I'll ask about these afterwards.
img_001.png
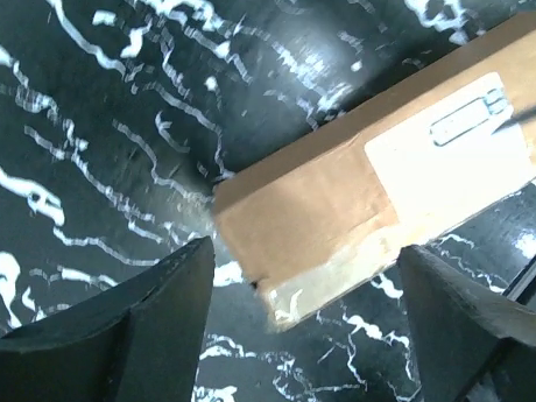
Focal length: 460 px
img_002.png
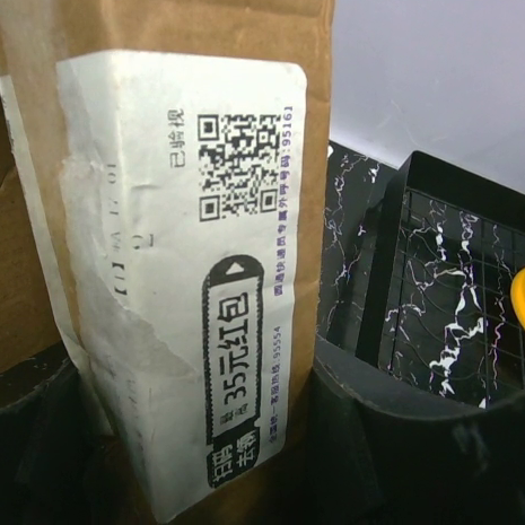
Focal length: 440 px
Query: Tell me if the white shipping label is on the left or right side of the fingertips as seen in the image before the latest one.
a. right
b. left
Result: a. right
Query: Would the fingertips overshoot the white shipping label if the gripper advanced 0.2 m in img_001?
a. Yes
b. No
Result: a. Yes
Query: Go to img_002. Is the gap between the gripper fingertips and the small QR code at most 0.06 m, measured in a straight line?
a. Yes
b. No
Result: b. No
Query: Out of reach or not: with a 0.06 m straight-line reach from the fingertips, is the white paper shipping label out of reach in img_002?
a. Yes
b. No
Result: a. Yes
